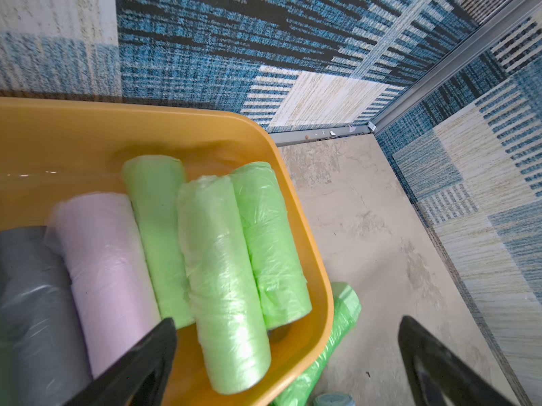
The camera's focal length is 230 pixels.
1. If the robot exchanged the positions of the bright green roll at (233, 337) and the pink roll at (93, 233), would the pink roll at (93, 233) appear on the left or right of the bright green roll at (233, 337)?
right
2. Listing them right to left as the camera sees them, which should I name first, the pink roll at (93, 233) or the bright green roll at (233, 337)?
the bright green roll
